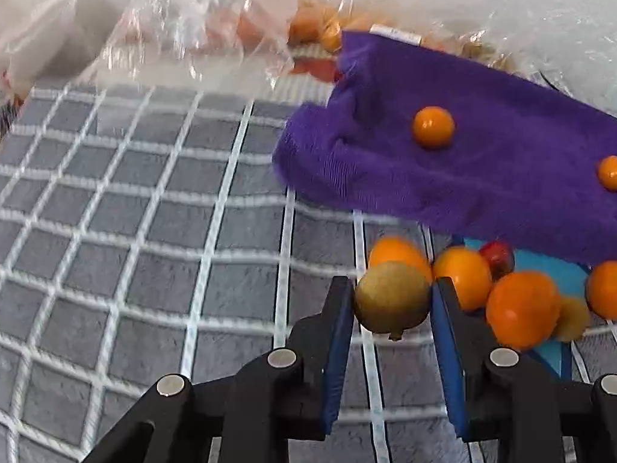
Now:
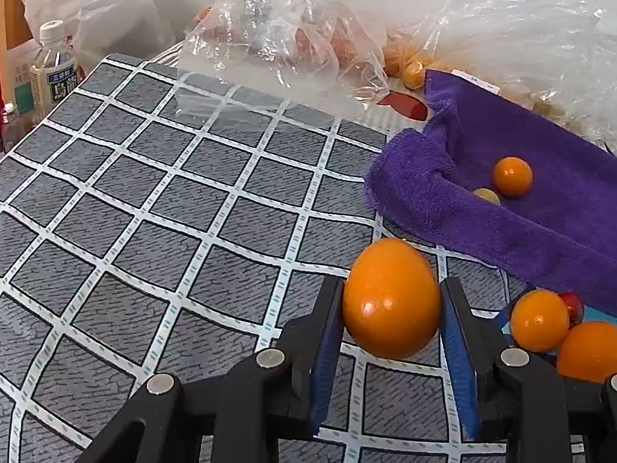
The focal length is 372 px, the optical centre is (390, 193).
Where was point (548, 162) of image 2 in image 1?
[477, 106]
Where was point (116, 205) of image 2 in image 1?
[57, 231]
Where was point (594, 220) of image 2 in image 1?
[531, 158]
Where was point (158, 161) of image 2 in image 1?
[89, 179]
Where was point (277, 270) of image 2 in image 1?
[198, 262]
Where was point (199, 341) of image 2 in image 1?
[138, 342]
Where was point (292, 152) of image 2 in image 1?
[207, 143]
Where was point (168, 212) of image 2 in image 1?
[101, 226]
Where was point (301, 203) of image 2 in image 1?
[217, 192]
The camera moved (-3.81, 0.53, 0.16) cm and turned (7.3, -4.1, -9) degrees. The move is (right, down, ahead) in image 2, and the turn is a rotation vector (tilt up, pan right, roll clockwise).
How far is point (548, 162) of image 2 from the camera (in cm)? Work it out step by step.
Match in image 1: (477, 106)
Lens distortion: too large to triangulate
Depth by eye ≈ 36.2 cm
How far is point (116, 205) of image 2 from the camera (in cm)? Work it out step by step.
Match in image 1: (57, 231)
Lens distortion: too large to triangulate
Depth by eye ≈ 15.9 cm
